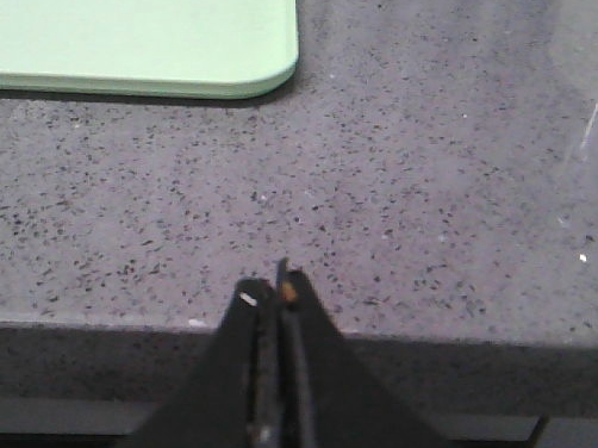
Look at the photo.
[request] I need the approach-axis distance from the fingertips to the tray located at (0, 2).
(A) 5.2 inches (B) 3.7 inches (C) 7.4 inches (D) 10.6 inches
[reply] D
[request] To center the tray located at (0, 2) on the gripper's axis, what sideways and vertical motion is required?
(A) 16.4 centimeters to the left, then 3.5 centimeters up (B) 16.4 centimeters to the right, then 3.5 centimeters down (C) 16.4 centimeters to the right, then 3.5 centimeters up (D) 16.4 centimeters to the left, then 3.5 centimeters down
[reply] A
